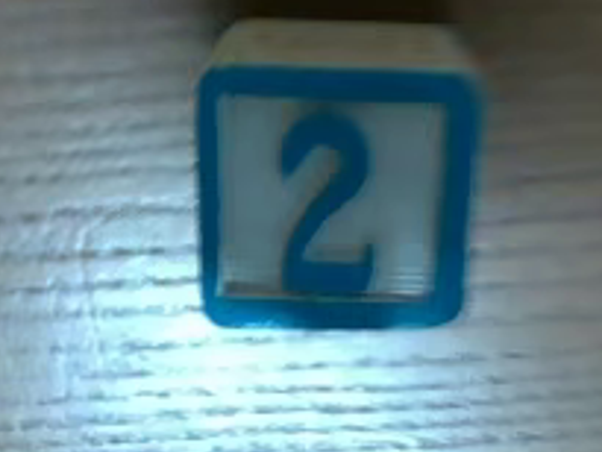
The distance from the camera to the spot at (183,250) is 13.8 cm.
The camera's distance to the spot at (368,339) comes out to 14.2 cm.
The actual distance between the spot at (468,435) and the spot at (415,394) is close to 1.1 cm.
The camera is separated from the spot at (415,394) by 14.5 cm.
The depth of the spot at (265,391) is 14.6 cm.
